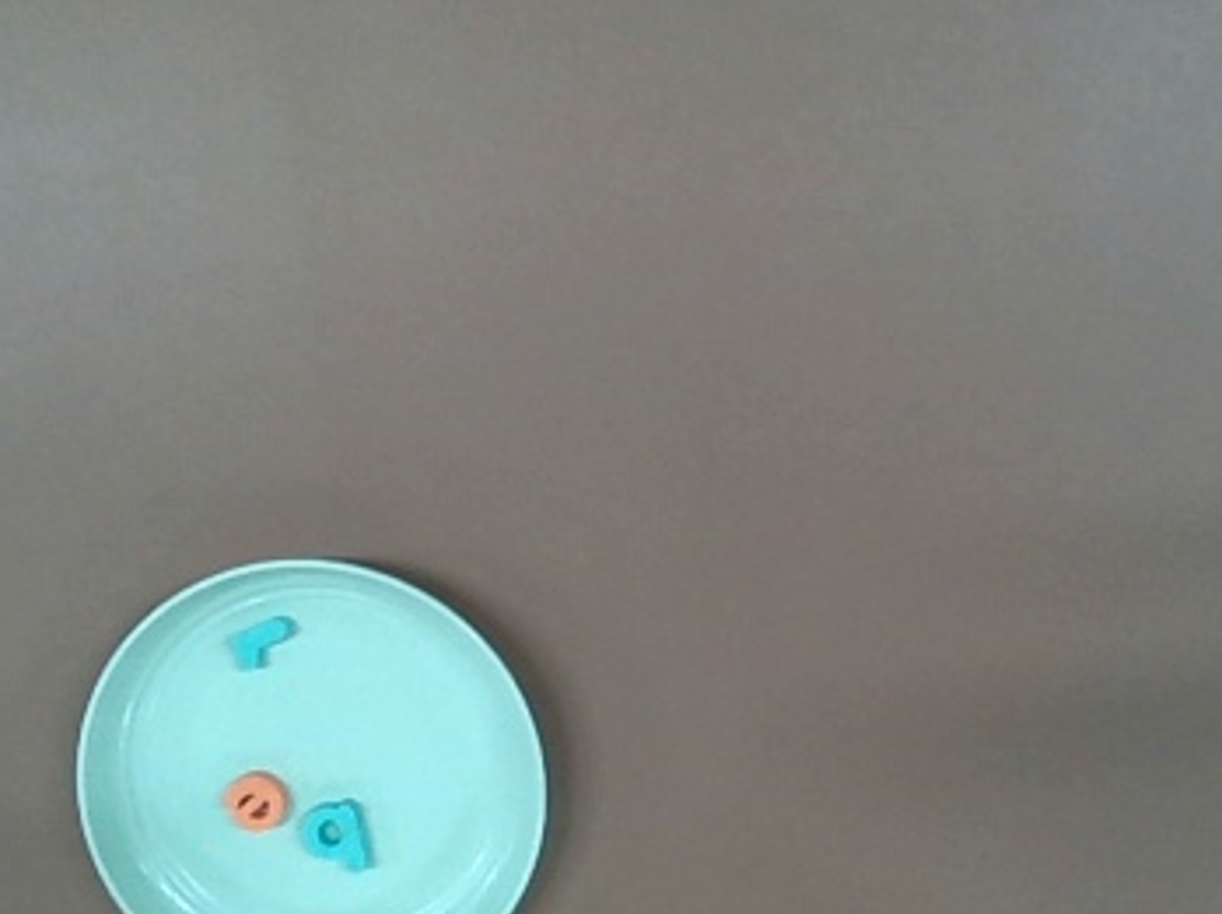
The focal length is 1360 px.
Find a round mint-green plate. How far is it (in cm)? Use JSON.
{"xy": [432, 898], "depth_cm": 58.9}
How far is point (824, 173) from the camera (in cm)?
55.2
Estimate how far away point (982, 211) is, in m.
0.553
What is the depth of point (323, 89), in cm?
55.1
